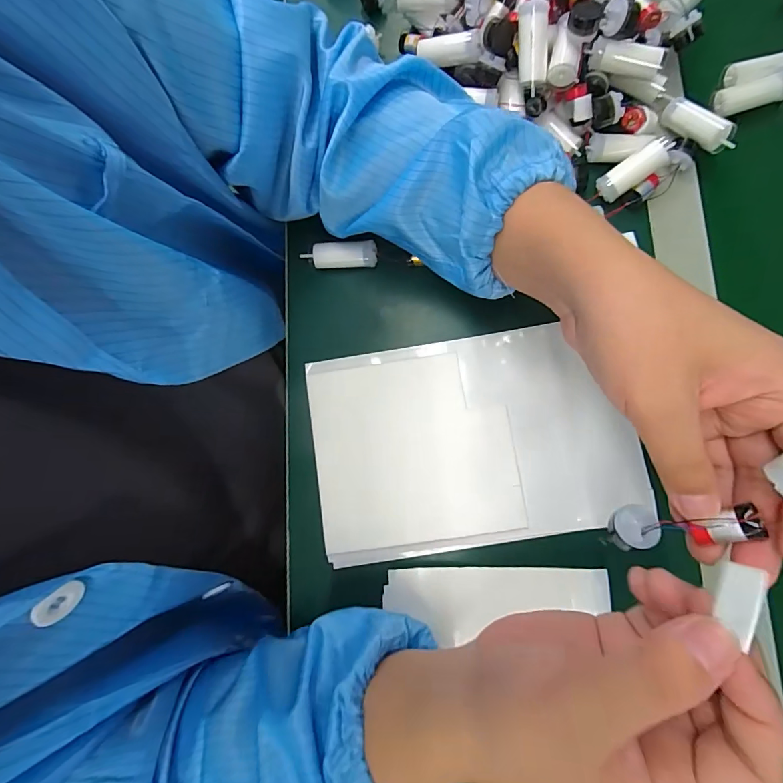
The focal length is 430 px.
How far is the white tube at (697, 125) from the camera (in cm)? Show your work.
Edge pixels: (663, 108), (733, 146)
Actual size ≈ 6.0 cm
Apparent size = √((733 − 663)² + (146 − 108)²) = 80 px
Depth = focal length × actual size / apparent size = 430 × 6.0 / 80 = 32.2 cm
